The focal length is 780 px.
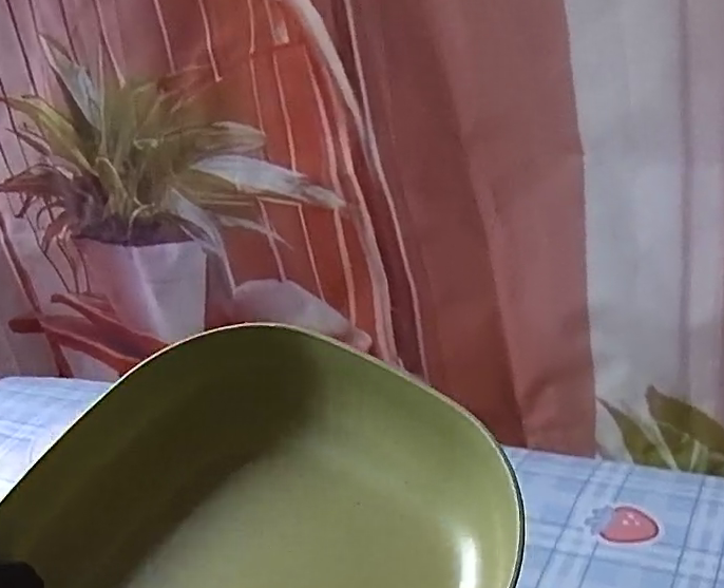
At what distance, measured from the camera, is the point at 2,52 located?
0.552 m

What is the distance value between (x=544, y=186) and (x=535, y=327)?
0.090m

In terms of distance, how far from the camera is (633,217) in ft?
1.238

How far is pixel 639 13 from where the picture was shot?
325mm

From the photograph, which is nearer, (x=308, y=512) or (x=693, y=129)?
(x=308, y=512)

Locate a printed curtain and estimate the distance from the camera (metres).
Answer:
(578,69), 0.354 metres

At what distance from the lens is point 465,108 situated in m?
0.396

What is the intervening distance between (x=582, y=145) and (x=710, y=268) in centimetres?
8.8

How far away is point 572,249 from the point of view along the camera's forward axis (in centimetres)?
40.8

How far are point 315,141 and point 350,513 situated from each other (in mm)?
306

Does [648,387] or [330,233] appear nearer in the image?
[648,387]

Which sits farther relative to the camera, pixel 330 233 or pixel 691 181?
pixel 330 233

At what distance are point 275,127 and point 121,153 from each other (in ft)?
0.454

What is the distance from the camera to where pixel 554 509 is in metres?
0.331

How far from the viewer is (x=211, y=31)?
448 mm

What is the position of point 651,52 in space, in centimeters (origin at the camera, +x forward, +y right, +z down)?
(33.1, 12.6, -11.5)

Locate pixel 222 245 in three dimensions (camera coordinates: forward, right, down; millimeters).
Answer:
(532, -94, -35)

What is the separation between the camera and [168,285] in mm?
578
